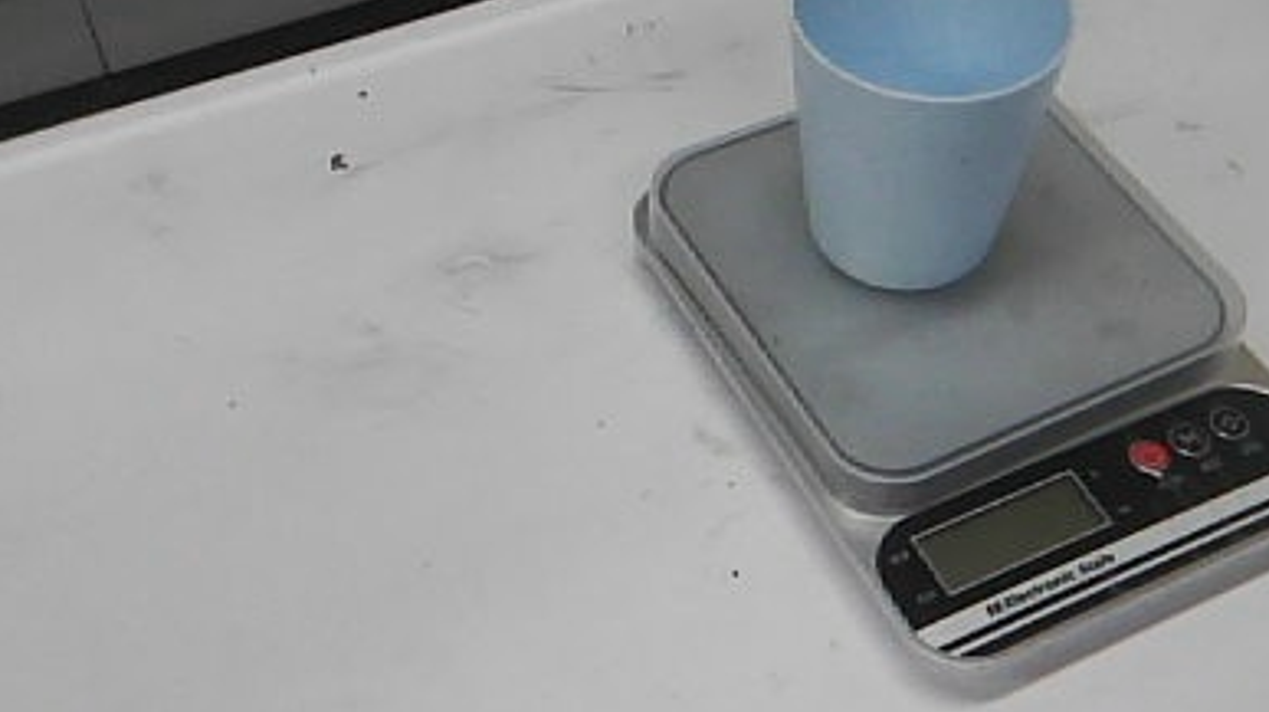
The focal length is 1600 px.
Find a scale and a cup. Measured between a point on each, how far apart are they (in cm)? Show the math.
Scale: at (1050, 451), depth: about 46.3 cm
Cup: at (926, 24), depth: about 45.8 cm
Difference across the image: about 12.6 cm
Depth difference = 46.3 - 45.8 = 0.5 cm
Distance = sqrt(difference across the image^2 + depth difference^2) = sqrt(12.6^2 + 0.5^2) = 12.6 cm
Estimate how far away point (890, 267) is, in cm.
46.4
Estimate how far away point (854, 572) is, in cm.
45.0
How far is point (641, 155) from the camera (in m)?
0.563
